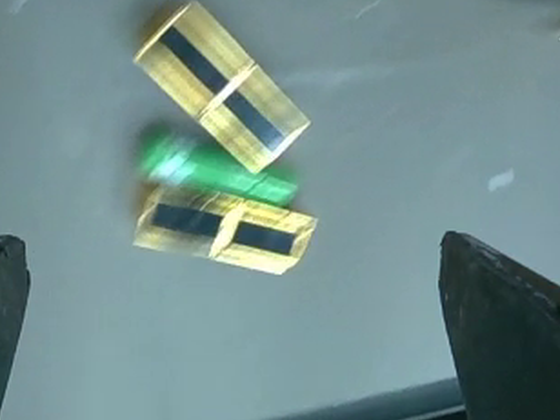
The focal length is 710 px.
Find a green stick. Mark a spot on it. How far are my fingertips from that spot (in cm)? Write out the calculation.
Where the fingertips would meet: pixel (230, 251), depth ≈ 14.9 cm
Green stick: pixel (217, 168), depth ≈ 30.1 cm
Ahead = object depth − fingertip depth = 30.1 − 14.9 = 15.2 cm
Right of the fingertips ≈ -0.4 cm
Down from the fingertips ≈ -1.5 cm
Distance = √(ahead² + right² + down²) = √(15.2² + (-0.4)² + (-1.5)²) = 15.3 cm
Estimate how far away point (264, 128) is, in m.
0.297
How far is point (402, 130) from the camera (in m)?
0.341
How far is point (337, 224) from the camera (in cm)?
34.8
